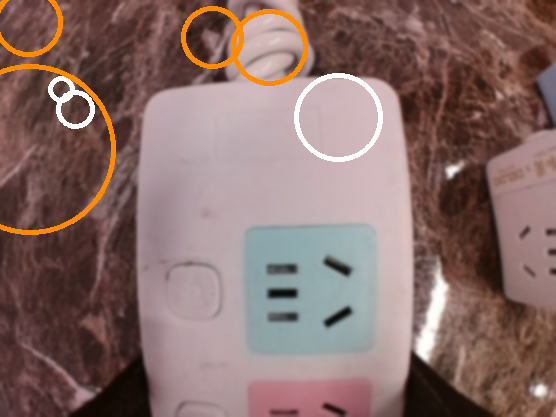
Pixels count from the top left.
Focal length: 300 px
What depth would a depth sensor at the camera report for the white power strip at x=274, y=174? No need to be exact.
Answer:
That's 3 in.
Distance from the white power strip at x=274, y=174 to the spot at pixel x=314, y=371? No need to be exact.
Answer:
roughly 2 in
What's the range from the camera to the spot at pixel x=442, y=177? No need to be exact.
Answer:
4 in from the camera.
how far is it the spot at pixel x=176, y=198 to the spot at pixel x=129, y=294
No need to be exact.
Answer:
Estimated: 2 in.
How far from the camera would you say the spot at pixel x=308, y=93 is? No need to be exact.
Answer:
Its depth is about 3 in.
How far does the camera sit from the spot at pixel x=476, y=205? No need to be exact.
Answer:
Looks like 4 in.
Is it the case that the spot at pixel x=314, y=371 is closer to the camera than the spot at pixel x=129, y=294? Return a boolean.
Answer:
True
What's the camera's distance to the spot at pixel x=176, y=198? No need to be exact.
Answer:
About 3 in.
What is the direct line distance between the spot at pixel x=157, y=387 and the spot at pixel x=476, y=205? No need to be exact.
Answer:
Estimated: 5 in.
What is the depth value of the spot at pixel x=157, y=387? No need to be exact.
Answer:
3 in or so.
